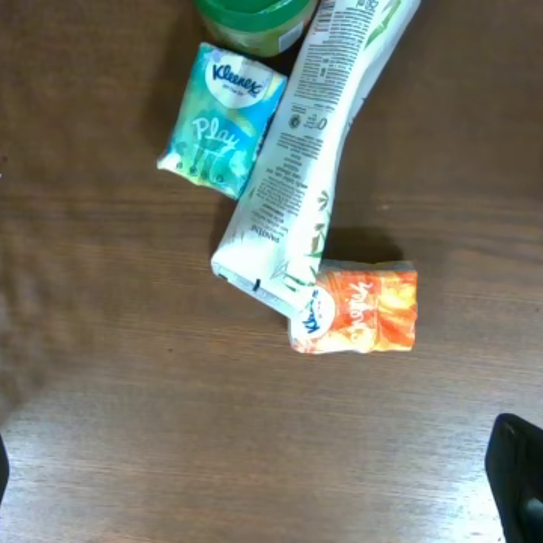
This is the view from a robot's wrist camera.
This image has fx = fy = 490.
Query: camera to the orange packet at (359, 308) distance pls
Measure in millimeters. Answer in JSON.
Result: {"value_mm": 290}
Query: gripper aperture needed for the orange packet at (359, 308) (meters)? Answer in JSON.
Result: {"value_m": 0.060}
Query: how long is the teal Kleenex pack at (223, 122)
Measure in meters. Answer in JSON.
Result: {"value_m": 0.075}
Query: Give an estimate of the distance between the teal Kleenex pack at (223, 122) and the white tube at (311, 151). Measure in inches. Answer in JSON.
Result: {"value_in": 2.0}
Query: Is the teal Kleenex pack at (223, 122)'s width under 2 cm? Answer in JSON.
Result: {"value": false}
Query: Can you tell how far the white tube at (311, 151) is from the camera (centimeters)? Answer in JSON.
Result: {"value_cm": 25.5}
